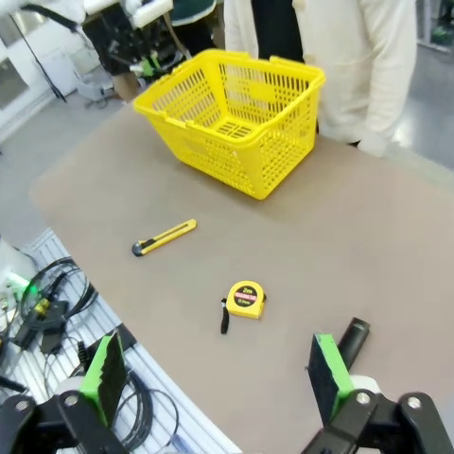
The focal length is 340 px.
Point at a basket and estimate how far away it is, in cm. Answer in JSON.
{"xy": [235, 113], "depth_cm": 85.3}
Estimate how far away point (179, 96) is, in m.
0.781
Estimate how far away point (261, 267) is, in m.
0.597
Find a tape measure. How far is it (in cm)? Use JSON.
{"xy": [245, 298], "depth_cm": 54.7}
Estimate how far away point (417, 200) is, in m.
0.574
